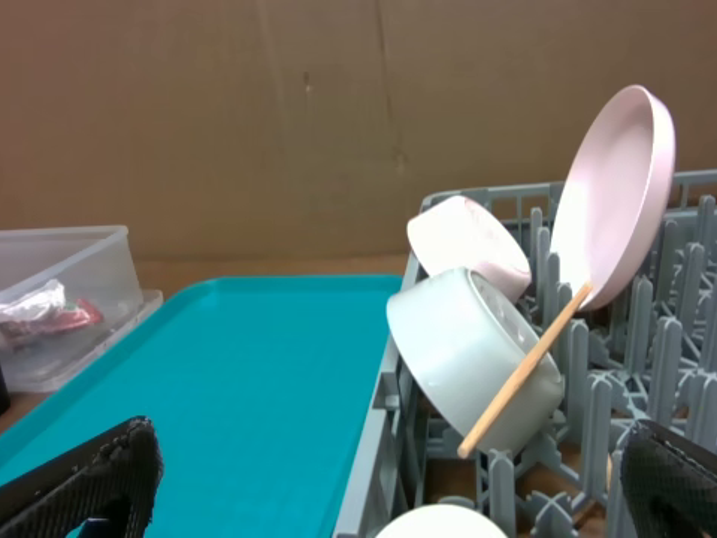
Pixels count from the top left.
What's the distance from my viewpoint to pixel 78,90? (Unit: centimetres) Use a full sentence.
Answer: The distance from the camera to pixel 78,90 is 69.0 centimeters.
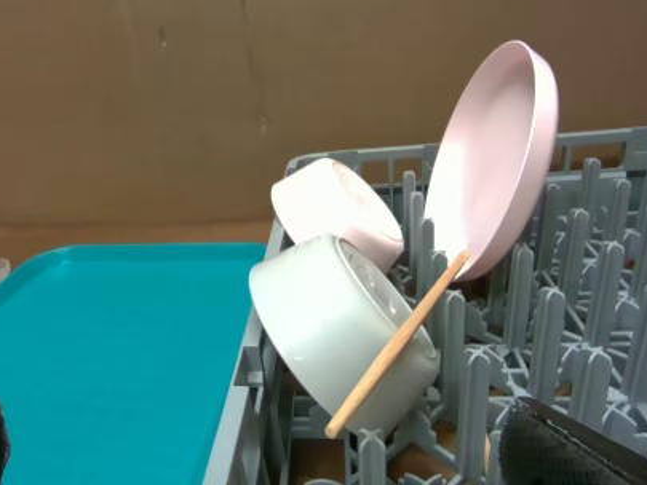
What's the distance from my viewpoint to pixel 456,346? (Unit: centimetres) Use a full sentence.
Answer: The distance from the camera to pixel 456,346 is 32.5 centimeters.
